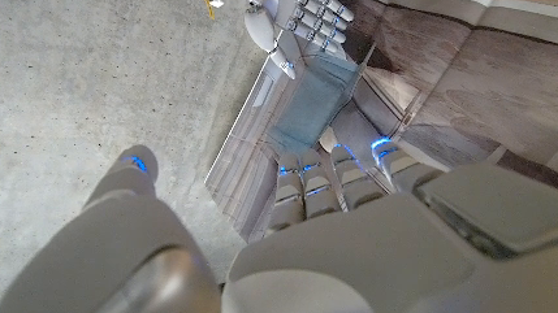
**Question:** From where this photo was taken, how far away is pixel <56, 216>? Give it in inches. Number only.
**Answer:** 36.8

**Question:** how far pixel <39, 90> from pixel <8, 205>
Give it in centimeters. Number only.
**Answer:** 35.2

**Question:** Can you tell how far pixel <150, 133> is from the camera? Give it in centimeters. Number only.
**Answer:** 96.7

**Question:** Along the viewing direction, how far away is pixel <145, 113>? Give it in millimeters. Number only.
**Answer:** 920

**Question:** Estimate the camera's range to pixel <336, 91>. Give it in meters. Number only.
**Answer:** 0.823

